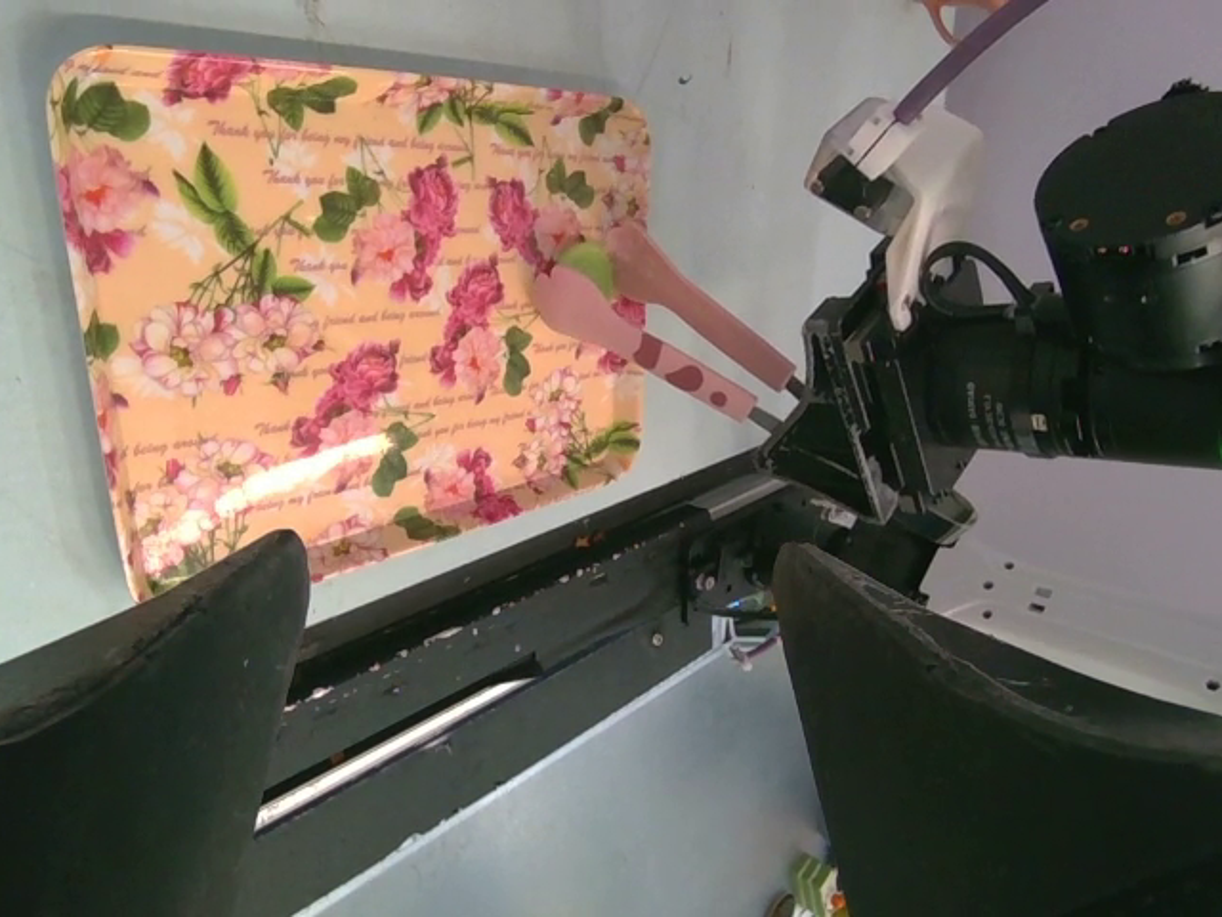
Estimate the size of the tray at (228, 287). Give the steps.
Actual span ≈ 21.4 cm
Edges: (342, 67), (395, 555)
Span in pixels = √((395 - 342)² + (555 - 67)²) = 491 px
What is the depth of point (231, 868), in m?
0.12
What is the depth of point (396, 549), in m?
0.40
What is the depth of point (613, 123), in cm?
44.1
